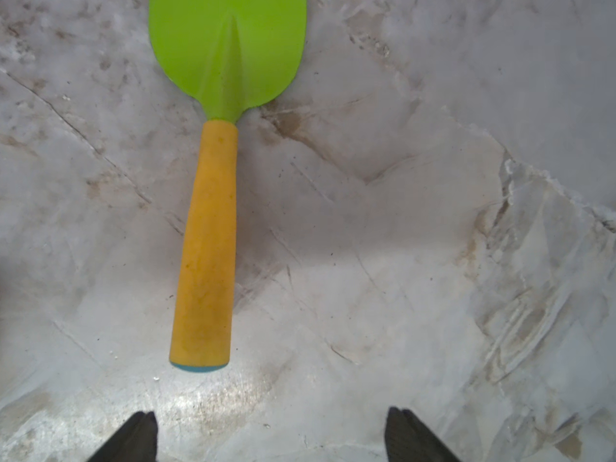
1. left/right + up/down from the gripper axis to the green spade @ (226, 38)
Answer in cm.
left 2.4 cm; up 9.9 cm
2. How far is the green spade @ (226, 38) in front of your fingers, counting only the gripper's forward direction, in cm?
11.0 cm
